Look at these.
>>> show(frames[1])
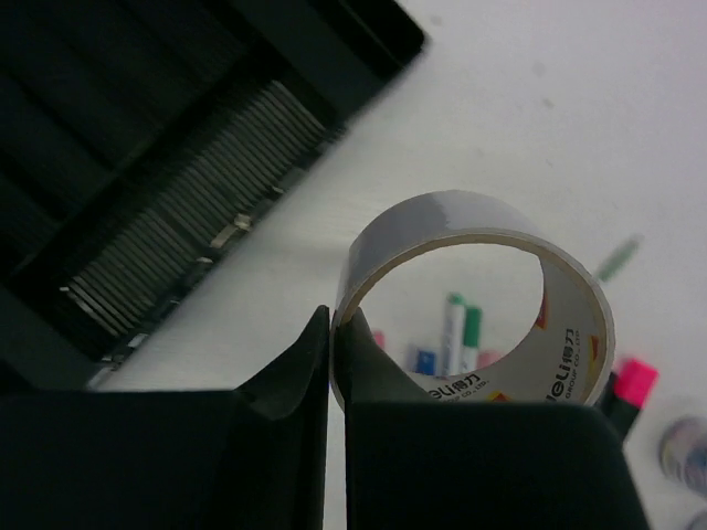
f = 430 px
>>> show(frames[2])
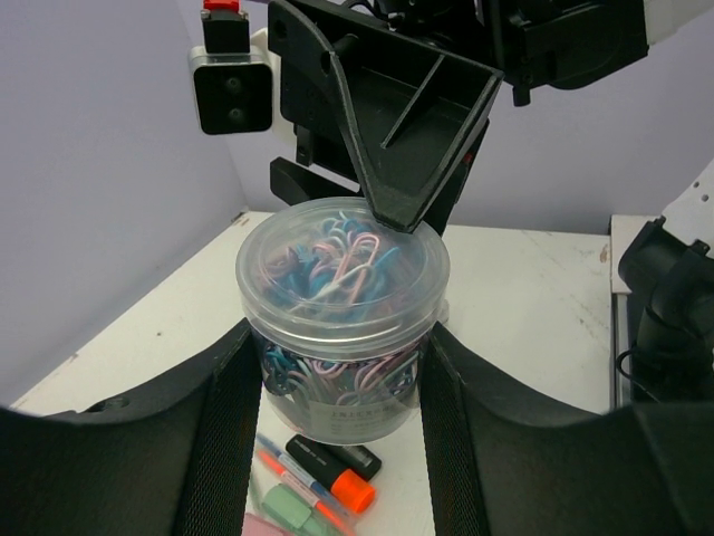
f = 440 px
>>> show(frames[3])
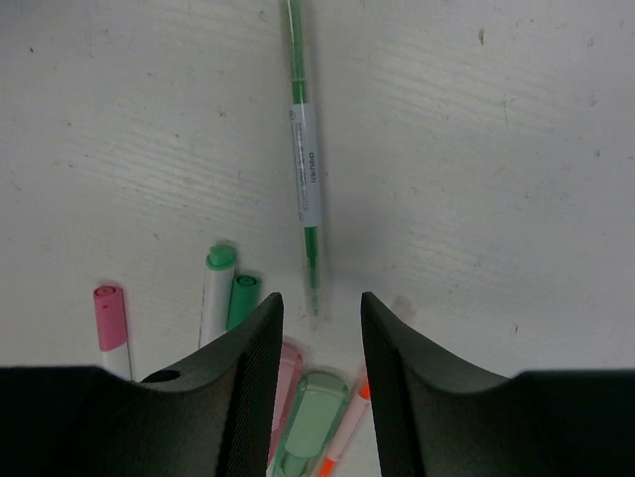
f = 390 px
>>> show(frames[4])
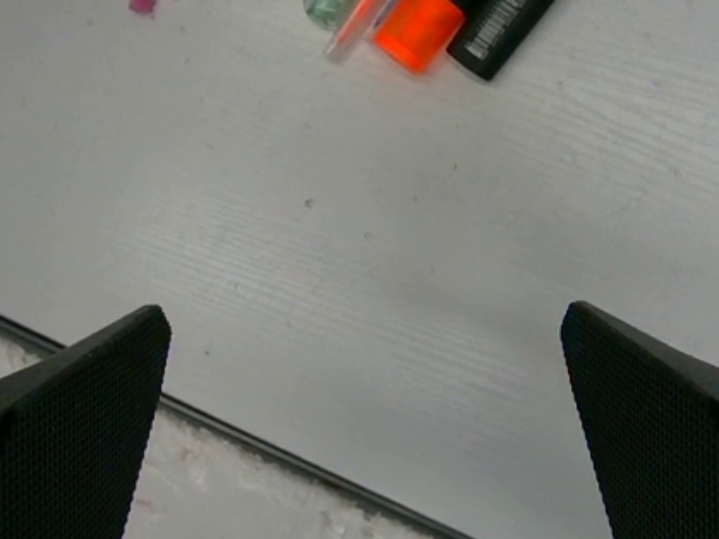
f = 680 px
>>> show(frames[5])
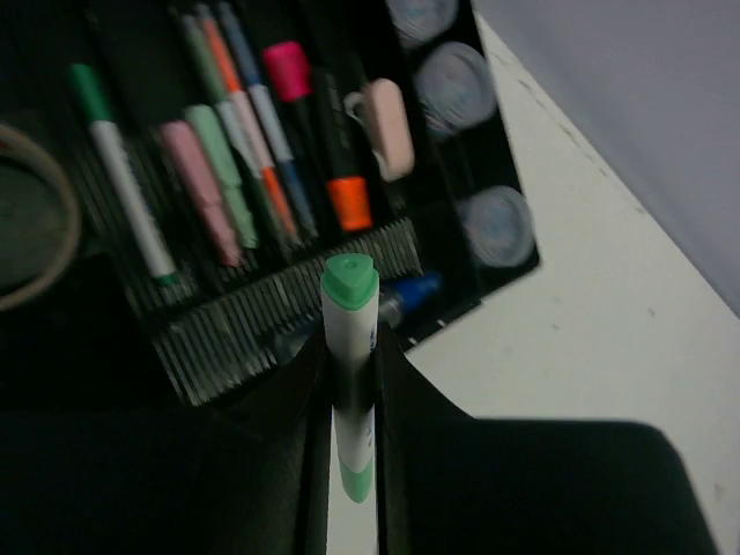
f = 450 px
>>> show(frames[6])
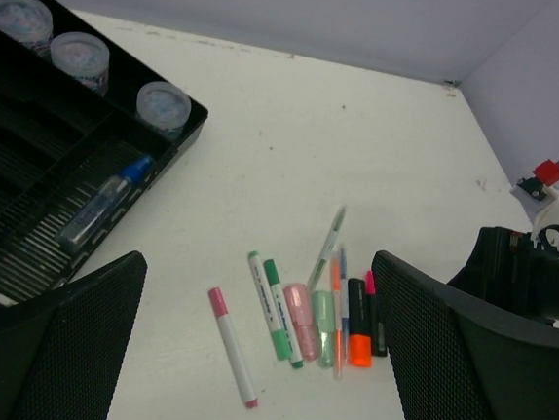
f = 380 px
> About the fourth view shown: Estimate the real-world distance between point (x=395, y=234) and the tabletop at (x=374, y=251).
approx 1.2 cm
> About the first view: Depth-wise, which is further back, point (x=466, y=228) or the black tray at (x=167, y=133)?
The black tray at (x=167, y=133) is further away.
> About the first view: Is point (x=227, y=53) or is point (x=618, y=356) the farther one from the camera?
Point (x=618, y=356) is more distant.
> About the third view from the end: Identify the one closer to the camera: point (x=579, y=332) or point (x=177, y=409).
Point (x=579, y=332) is in front.
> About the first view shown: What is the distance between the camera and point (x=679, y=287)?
Its depth is about 35.4 cm.
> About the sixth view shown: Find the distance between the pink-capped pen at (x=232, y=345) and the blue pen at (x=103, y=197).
Somewhere around 19.3 cm.
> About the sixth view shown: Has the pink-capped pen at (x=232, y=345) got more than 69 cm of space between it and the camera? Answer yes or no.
No.
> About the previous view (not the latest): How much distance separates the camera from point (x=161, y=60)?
Estimated at 25.7 cm.
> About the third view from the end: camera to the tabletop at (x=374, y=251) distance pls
The camera is 30.6 cm from the tabletop at (x=374, y=251).
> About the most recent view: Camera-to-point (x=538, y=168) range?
Point (x=538, y=168) sits about 36.0 cm away.
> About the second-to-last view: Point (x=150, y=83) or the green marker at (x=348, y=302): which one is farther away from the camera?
The farther one is point (x=150, y=83).
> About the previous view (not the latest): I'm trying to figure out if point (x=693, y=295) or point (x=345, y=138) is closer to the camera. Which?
Point (x=345, y=138).
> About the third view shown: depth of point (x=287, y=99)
Looks like 15.0 cm.
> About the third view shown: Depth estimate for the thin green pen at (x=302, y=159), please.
The thin green pen at (x=302, y=159) sits about 15.8 cm away.
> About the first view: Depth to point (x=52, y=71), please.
Close to 28.1 cm.
